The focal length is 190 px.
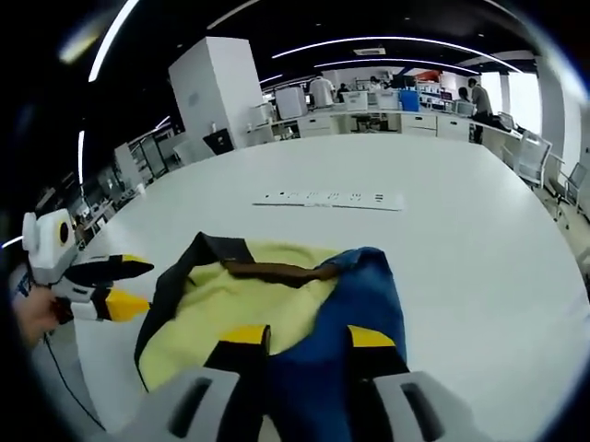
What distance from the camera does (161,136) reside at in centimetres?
444.6

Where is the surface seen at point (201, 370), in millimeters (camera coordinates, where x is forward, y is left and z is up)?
(55, 40, -53)

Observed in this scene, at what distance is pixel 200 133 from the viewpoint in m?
2.379

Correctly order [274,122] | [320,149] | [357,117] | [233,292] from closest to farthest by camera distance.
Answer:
[233,292] → [320,149] → [274,122] → [357,117]

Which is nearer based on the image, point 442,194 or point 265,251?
point 265,251

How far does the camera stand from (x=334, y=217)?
1.011 ft

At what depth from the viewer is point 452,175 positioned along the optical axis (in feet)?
1.138

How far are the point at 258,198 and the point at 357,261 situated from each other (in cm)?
30.1

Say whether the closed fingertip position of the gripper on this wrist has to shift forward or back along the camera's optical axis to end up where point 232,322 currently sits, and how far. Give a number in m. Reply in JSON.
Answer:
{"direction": "forward", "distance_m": 0.054}

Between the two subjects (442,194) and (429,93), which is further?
(429,93)

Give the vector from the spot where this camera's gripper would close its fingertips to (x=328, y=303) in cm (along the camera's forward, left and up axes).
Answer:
(3.2, -1.0, -0.2)

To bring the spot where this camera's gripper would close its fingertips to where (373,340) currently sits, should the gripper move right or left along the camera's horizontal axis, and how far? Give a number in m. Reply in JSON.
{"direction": "right", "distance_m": 0.026}

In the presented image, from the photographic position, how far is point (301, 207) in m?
0.352

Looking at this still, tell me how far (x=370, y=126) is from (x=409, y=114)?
2.546 meters

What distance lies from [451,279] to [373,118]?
178.15 inches

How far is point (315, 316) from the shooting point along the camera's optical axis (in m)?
0.151

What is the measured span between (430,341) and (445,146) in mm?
686

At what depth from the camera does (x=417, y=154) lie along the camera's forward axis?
47.2 cm

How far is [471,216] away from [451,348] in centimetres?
23.1

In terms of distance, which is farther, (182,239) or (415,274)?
(182,239)

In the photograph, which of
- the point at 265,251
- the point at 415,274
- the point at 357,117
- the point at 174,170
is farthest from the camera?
the point at 357,117

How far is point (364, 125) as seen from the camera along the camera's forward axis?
361.0 cm

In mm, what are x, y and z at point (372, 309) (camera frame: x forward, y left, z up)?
(150, -58, -62)

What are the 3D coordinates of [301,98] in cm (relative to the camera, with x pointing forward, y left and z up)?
(188.4, 2.6, 163.2)

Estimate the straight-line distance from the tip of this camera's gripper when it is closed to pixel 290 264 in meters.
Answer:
0.106

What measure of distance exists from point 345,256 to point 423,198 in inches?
8.71

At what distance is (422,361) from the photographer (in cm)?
12.0
